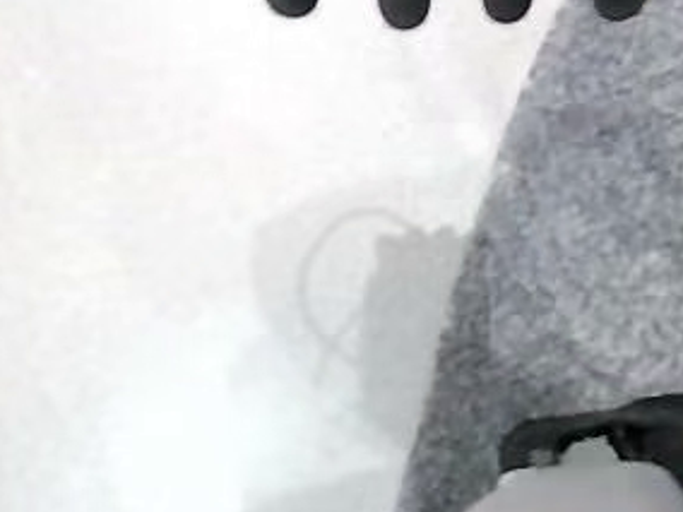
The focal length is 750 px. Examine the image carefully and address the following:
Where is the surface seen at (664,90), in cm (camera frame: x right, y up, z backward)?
(26.1, 13.3, -56.3)

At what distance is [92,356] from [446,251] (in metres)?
0.314

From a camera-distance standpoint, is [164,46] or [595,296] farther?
[164,46]

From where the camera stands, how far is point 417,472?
589 millimetres

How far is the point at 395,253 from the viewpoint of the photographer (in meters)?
0.616

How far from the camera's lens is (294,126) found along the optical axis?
65.6 centimetres

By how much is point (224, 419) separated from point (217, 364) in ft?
0.146

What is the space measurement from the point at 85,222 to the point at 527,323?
398mm

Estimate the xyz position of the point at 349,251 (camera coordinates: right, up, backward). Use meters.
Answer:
(0.009, 0.004, -0.628)

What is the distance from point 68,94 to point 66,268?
0.160 m

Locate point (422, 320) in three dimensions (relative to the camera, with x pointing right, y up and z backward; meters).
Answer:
(0.067, -0.053, -0.604)

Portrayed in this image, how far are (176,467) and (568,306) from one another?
0.342 m

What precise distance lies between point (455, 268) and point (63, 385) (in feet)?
1.141

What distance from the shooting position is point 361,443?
1.994 feet

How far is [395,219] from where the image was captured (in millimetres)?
620

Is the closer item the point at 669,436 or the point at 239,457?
the point at 669,436

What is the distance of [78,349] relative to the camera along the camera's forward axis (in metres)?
0.690

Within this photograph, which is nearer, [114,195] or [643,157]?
[643,157]

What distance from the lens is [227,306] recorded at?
655 millimetres

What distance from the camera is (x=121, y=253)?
690 mm

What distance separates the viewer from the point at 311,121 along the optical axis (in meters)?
0.652
